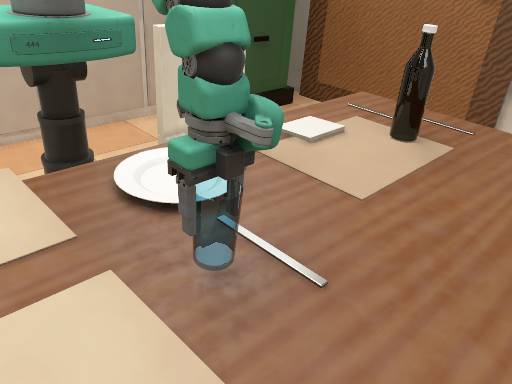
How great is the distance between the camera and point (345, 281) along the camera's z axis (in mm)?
646

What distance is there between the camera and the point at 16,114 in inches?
106.37

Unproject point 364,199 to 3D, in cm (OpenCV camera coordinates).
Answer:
(22.4, 1.5, 87.9)

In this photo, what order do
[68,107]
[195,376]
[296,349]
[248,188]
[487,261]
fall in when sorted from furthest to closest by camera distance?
[68,107] → [248,188] → [487,261] → [296,349] → [195,376]

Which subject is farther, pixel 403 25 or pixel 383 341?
pixel 403 25

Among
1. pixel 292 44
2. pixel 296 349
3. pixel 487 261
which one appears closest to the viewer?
pixel 296 349

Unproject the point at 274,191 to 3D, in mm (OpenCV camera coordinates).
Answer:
(38, -1, 882)

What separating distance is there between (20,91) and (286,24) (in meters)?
2.118

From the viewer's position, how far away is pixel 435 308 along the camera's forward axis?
23.93 inches

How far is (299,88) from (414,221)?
3.680 meters

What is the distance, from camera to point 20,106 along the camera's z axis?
270.0cm

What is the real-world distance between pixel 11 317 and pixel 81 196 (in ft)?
1.036

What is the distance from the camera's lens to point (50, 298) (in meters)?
0.568

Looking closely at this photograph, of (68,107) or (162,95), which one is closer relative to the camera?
(68,107)

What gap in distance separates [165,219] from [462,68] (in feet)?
9.871

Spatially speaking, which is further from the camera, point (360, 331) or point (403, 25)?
point (403, 25)

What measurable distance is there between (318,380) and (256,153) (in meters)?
0.644

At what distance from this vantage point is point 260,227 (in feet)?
2.494

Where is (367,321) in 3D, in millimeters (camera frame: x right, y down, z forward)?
(151, 175, 576)

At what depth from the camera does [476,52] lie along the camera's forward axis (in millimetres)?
2990

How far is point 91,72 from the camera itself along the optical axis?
2938 mm

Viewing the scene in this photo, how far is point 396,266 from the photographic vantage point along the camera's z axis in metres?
0.688

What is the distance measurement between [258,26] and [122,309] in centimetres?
316.6
